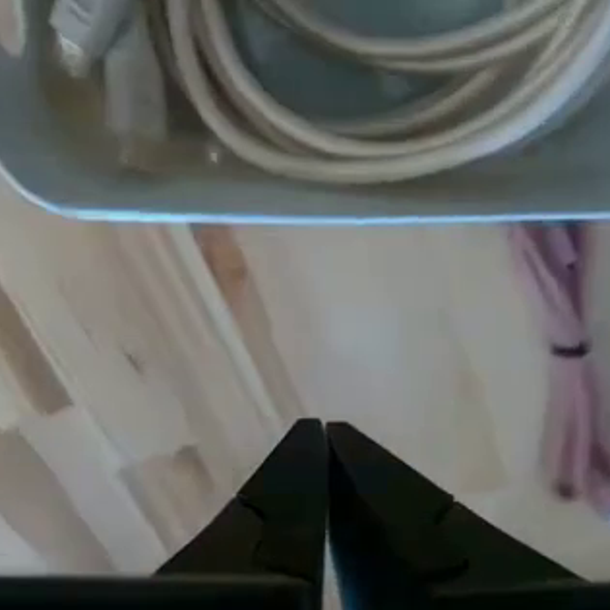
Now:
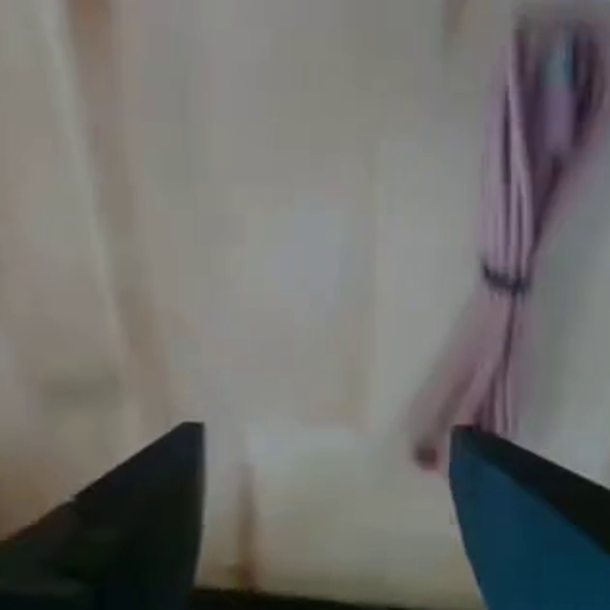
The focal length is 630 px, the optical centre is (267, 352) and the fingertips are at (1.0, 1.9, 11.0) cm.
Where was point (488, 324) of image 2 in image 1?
[571, 382]
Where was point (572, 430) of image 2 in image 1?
out of view
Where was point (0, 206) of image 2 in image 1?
[202, 420]
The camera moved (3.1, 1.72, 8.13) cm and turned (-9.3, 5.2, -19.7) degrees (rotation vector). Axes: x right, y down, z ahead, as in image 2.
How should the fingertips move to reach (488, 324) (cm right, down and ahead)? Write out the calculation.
In image 1: (571, 382)
Lens distortion: small
With the camera's turn undone = (571, 382) rotated by (9.3, -5.2, 19.7) degrees = (493, 369)
Parallax in y = 369 - 324 = 45 px
Pixels from centre = 369 - 352 = 17 px
Depth = (focal length * move down - pixels from centre * move ahead) / parallax = (630 * 1.72 - 17 * 8.13) / 45 = (1083.6 - 138.21) / 45 = 945.39 / 45 = 21.0 cm
Right of the camera = (x - centre x) * depth / focal length = (488 - 267) * 21.0 / 630 = 7.4 cm
Down from the camera = (y - centre y) * depth / focal length = (324 - 352) * 21.0 / 630 = -0.9 cm
From the fingertips = (right, down, depth) - fingertips = (7.4, -0.9, 21.0) - (1.0, 1.9, 11.0) = (6.4, -2.8, 10.0) cm
Would the fingertips close on that exact spot? no
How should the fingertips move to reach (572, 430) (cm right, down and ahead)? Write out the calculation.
In image 1: out of view, so can't triangulate
Depth: about 22.8 cm
Right of the camera = (x - centre x) * depth / focal length = (572 - 267) * 22.8 / 630 = 11.0 cm
Down from the camera = (y - centre y) * depth / focal length = (430 - 352) * 22.8 / 630 = 2.8 cm
From the fingertips = (right, down, depth) - fingertips = (11.0, 2.8, 22.8) - (1.0, 1.9, 11.0) = (10.0, 0.9, 11.8) cm
Would the fingertips close on that exact spot? no
